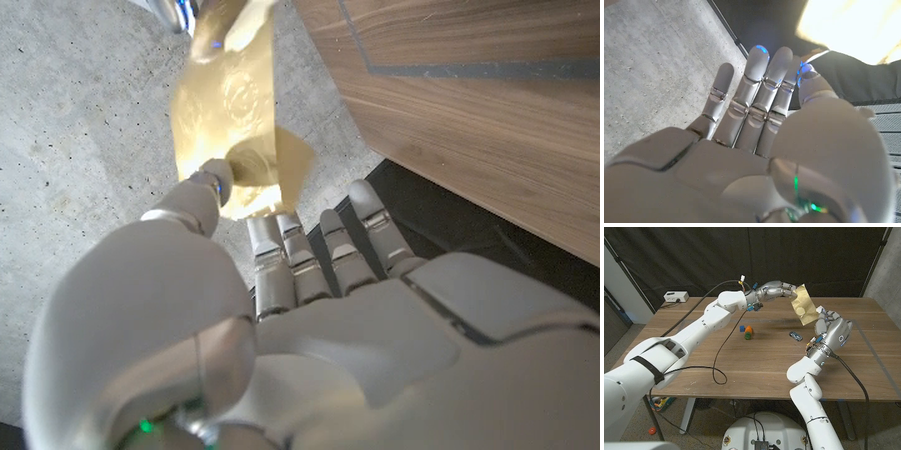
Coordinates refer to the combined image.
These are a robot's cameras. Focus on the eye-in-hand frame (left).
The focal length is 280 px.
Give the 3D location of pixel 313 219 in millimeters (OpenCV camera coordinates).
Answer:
(40, -17, 934)

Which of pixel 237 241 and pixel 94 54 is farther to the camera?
pixel 237 241

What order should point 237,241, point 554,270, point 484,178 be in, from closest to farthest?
point 554,270 → point 484,178 → point 237,241

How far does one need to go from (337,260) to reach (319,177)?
749mm

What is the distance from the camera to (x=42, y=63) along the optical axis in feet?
1.880

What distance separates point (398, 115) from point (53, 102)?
769 millimetres

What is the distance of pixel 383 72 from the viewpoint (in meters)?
0.522

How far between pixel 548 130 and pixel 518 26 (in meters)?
0.108

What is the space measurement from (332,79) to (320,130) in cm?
12.4

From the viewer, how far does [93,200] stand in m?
0.710

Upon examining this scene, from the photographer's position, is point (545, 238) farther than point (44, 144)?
No

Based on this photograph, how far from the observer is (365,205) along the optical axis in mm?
155

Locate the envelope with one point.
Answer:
[228, 119]

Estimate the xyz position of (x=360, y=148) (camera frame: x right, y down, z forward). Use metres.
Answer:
(0.182, -0.216, 0.878)

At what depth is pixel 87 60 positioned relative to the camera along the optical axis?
596mm

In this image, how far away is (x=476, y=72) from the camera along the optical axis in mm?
351

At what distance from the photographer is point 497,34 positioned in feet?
0.978

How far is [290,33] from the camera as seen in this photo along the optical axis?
697mm
